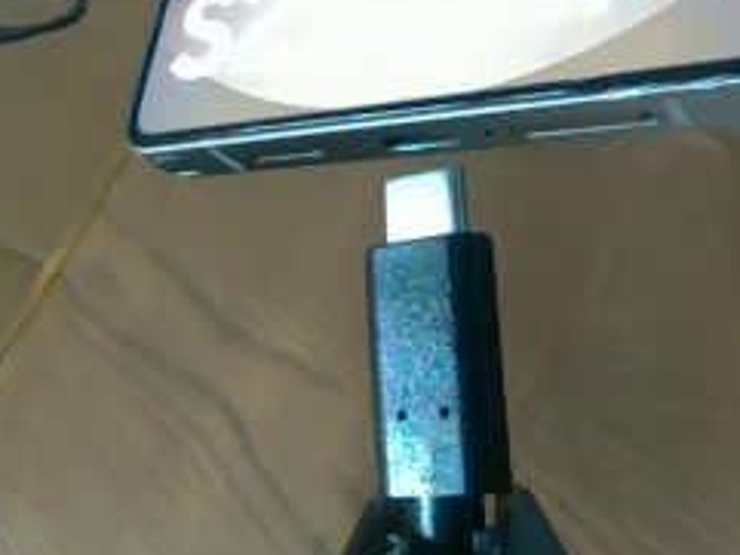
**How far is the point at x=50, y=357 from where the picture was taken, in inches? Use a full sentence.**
Relative to the camera, the point at x=50, y=357 sits at a depth of 32.5 inches.

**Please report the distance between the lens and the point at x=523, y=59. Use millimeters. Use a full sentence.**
The point at x=523, y=59 has a depth from the camera of 90 millimeters.

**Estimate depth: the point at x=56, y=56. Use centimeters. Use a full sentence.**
Looking through the camera, the point at x=56, y=56 is about 84.4 centimeters away.

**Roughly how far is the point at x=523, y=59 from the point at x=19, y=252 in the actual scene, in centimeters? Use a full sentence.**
The distance of the point at x=523, y=59 from the point at x=19, y=252 is about 84.6 centimeters.

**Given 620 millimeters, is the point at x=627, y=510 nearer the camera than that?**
Yes.

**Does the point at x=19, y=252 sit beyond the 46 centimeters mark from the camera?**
Yes.

